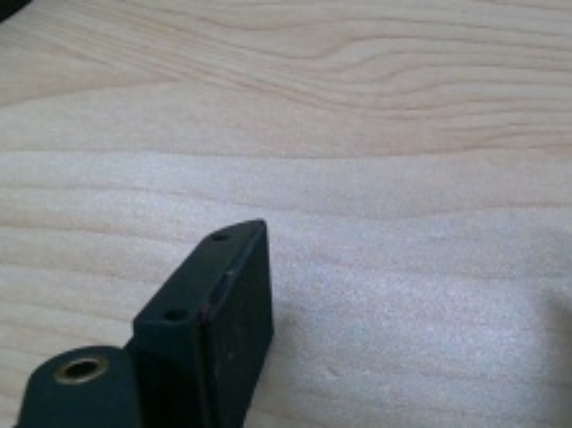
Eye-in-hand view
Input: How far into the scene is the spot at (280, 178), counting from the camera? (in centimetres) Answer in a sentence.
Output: The range from the camera to the spot at (280, 178) is 12.6 centimetres.
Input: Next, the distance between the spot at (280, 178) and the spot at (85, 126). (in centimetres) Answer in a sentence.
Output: The spot at (85, 126) lies at a distance from the spot at (280, 178) of about 5.0 centimetres.
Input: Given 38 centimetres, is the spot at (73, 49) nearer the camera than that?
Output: yes
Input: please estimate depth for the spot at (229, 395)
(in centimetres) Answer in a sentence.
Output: From the lens, the spot at (229, 395) is about 7.4 centimetres away.
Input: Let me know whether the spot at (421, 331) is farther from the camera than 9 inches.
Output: no
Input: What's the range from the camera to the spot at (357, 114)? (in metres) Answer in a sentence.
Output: The spot at (357, 114) sits 0.133 metres from the camera.
